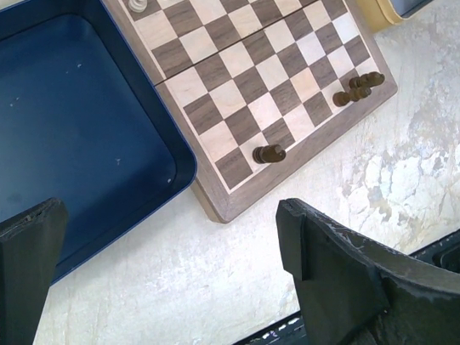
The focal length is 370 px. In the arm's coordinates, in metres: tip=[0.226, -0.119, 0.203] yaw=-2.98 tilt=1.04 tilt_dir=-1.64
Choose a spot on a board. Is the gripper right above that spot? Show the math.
Board: at (248, 77)
Going straight down, the gripper lands at: (104, 205)
Offset right in the image ~ 0.131 m
Offset up in the image ~ 0.127 m
Image right, in the arm's axes = (cos(yaw), sin(yaw)) = (cos(-2.98), sin(-2.98)) = (-0.987, -0.161)
Image up, in the arm's axes = (-sin(yaw), cos(yaw)) = (0.161, -0.987)
Move = offset right * image right + offset up * image up = 0.131 * (-0.987, -0.161) + 0.127 * (0.161, -0.987) = (-0.109, -0.146) m
Goal = tip + move = (0.226, -0.119) + (-0.109, -0.146) = (0.117, -0.265) m
Distance to move = sqrt((-0.109)**2 + (-0.146)**2) = 0.182 m
Lined up (within 0.02 m)? 0.182 >= 0.02, so no
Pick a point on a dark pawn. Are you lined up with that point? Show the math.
Dark pawn: at (268, 154)
Going straight down, the gripper lands at: (104, 205)
Offset right in the image ~ 0.142 m
Offset up in the image ~ 0.049 m
Image right, in the arm's axes = (cos(yaw), sin(yaw)) = (cos(-2.98), sin(-2.98)) = (-0.987, -0.161)
Image up, in the arm's axes = (-sin(yaw), cos(yaw)) = (0.161, -0.987)
Move = offset right * image right + offset up * image up = 0.142 * (-0.987, -0.161) + 0.049 * (0.161, -0.987) = (-0.132, -0.071) m
Goal = tip + move = (0.226, -0.119) + (-0.132, -0.071) = (0.094, -0.190) m
Distance to move = sqrt((-0.132)**2 + (-0.071)**2) = 0.150 m
Lined up (within 0.02 m)? 0.150 >= 0.02, so no
